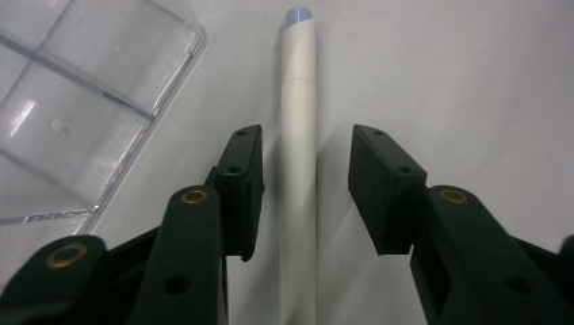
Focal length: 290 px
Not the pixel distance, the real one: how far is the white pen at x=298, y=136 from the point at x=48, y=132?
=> Approx. 10.4 centimeters
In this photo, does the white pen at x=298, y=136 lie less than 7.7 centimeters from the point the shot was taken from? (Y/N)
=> N
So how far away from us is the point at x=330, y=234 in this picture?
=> Approx. 11.3 centimeters
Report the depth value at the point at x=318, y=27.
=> Approx. 12.1 centimeters
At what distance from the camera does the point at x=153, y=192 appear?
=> Approx. 11.6 centimeters
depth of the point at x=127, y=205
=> Approx. 11.6 centimeters
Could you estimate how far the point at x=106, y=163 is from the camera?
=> Approx. 11.8 centimeters
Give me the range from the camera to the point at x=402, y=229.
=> Approx. 7.7 centimeters
